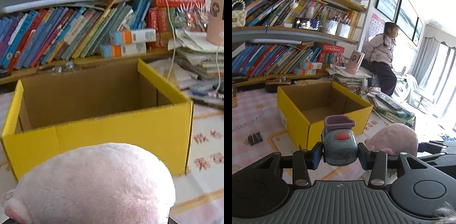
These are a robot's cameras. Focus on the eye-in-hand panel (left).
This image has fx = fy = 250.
**Report the point-to-point distance between the box seen at (99, 126) and the spot at pixel (140, 138).
1: 2.8 centimetres
2: 5.9 centimetres**
2

**Report the point-to-point distance between the pink plush pig seen at (95, 201) and the spot at pixel (92, 7).
1: 78.7 centimetres
2: 146.8 centimetres
3: 42.2 centimetres**
1

**Report the point-to-point distance between the spot at pixel (170, 117) and the spot at pixel (105, 9).
1: 60.5 centimetres
2: 17.1 centimetres
3: 32.2 centimetres
4: 113.9 centimetres**
1

